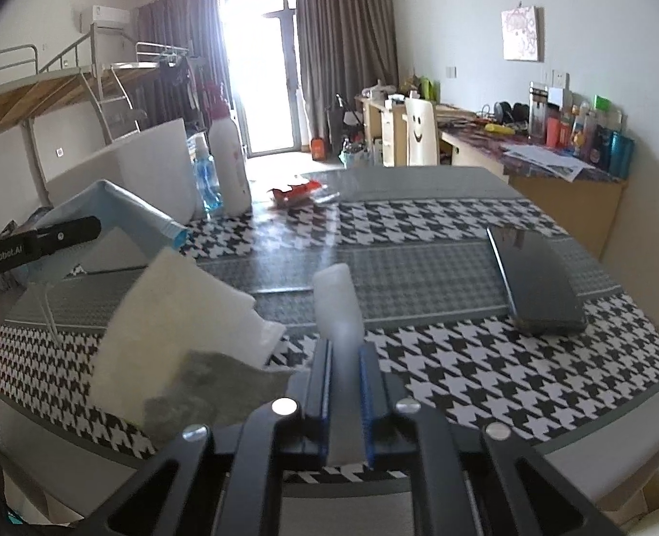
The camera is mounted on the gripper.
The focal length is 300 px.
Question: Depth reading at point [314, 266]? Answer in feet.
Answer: Roughly 1ft.

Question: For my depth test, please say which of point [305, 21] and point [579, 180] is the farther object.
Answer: Point [305, 21].

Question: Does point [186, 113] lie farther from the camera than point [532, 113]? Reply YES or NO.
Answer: YES.

